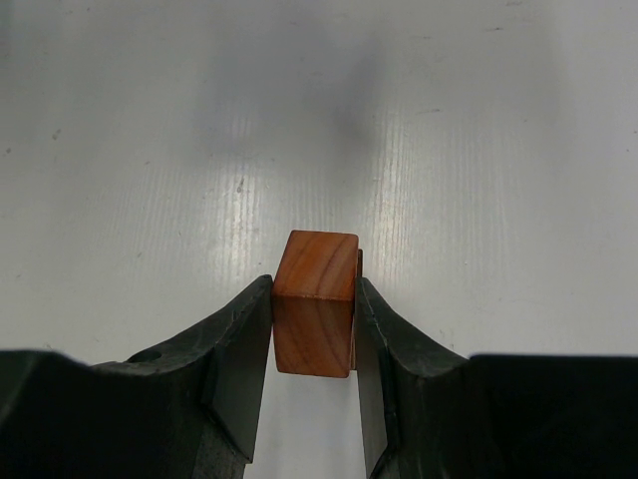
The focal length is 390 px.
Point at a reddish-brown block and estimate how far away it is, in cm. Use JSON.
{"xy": [313, 289], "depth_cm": 13.7}
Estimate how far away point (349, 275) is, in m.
0.144
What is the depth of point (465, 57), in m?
0.301
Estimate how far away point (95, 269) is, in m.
0.285
